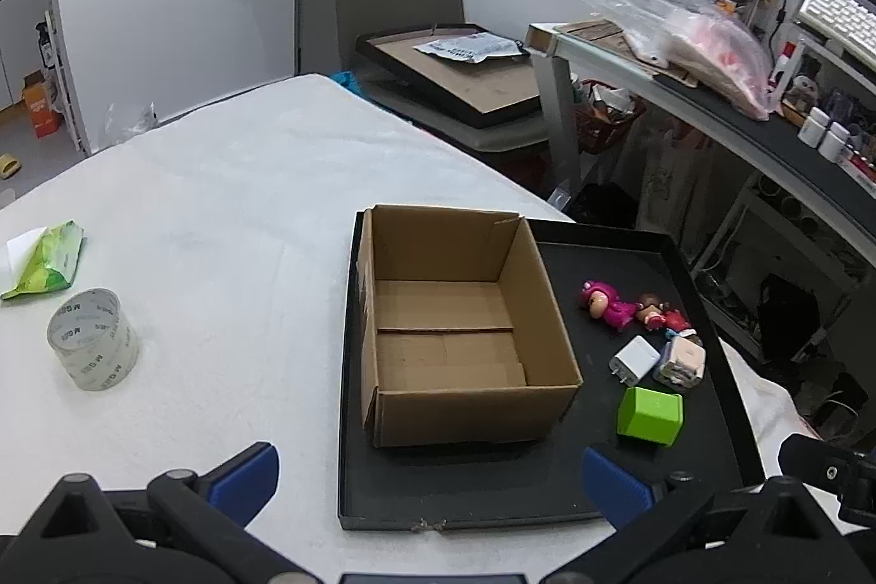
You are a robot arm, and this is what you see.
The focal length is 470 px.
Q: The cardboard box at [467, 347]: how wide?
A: 15.9 centimetres
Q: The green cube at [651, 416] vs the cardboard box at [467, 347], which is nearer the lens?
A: the green cube
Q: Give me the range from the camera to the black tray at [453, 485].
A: 37.1 centimetres
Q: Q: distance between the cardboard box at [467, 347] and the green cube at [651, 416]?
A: 18.4 centimetres
